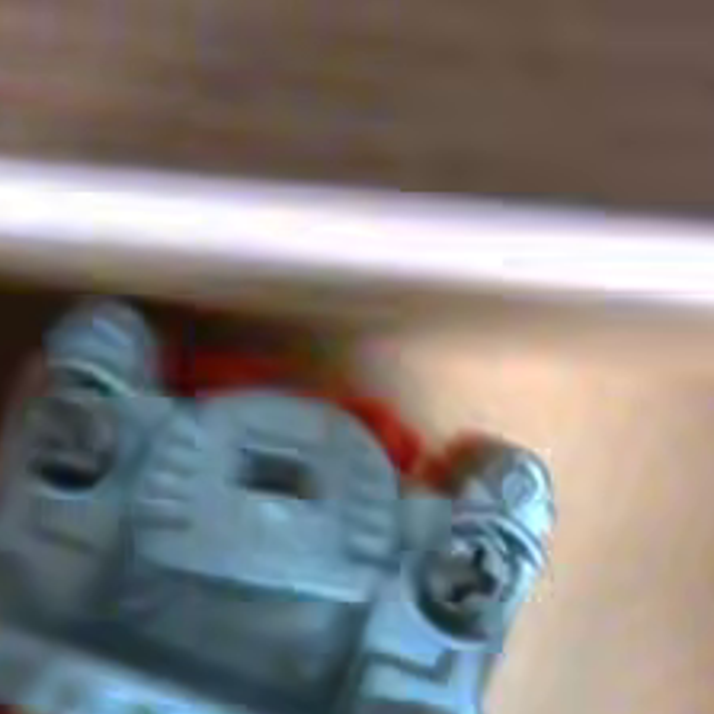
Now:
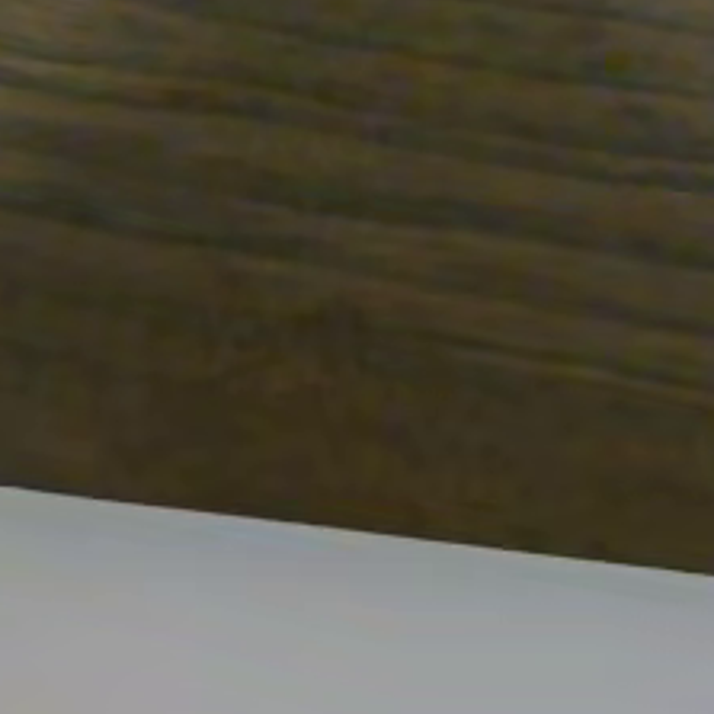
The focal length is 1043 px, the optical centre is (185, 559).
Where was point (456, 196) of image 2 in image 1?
[551, 43]
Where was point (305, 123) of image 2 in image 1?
out of view
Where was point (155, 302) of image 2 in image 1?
[301, 144]
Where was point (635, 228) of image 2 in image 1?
[702, 63]
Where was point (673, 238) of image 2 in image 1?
out of view
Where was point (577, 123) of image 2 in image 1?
out of view
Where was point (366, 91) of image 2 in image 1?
out of view
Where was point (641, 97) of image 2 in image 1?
out of view
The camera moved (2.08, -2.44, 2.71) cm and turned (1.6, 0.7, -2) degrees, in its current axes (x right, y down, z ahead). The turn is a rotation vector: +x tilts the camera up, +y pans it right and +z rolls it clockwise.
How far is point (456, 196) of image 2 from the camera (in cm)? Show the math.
In image 1: (551, 43)
Lens distortion: small
Without the rotation = (551, 43) rotated by (-1.6, -0.7, 2) degrees = (549, 93)
Shift in y = 93 - 196 = -103 px
Pixels from centre = 93 - 559 = -466 px
Depth = (focal length * move down - pixels from centre * move ahead) / shift = (1043 * (-2.44) - (-466) * 2.71) / (-103) = (-2544.92 - (-1262.86)) / (-103) = -1282.06 / (-103) = 12.4 cm
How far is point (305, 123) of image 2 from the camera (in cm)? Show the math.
In image 1: out of view, so can't triangulate
Depth by eye ~ 12.1 cm
